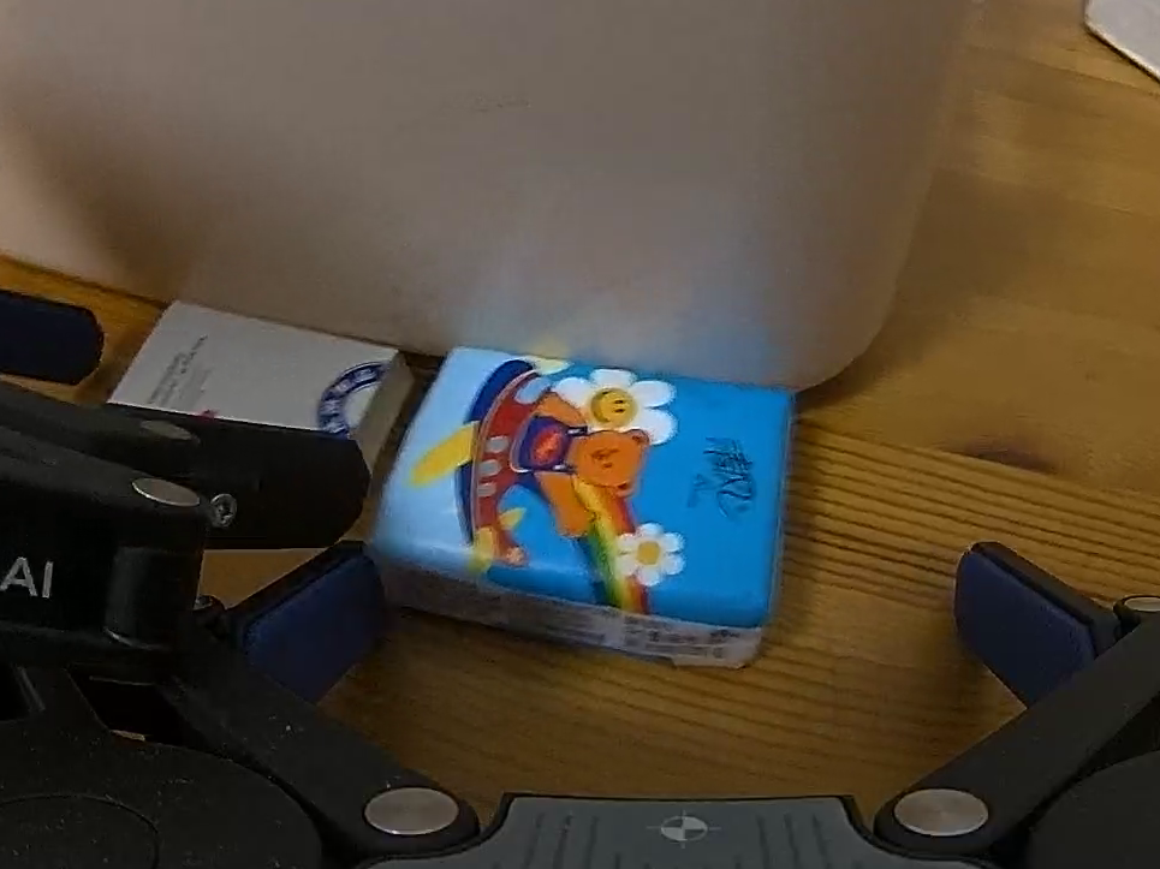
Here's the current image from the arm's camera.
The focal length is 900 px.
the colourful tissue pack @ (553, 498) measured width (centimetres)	6.7
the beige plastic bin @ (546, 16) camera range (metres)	0.106
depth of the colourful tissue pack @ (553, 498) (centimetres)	14.6
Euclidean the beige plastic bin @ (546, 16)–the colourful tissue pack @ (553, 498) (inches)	3.1
